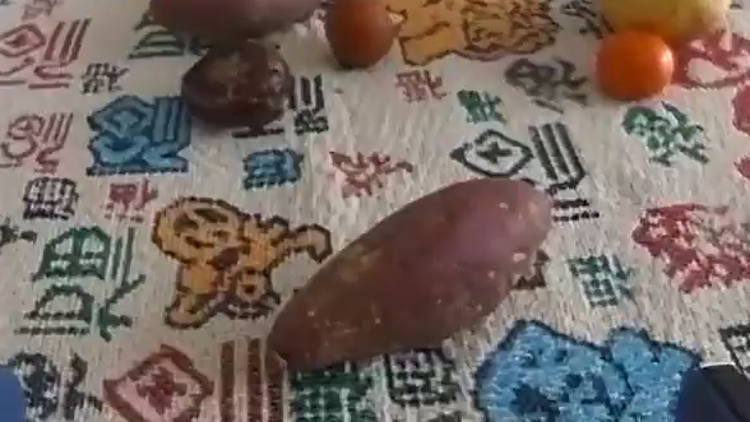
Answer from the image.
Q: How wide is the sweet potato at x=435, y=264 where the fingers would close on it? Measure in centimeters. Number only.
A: 3.7
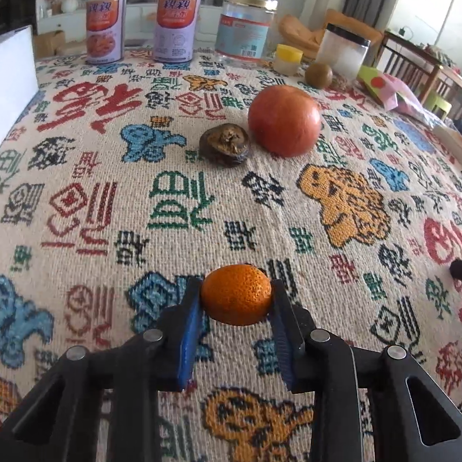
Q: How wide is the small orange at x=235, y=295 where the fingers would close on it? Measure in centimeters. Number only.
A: 3.0
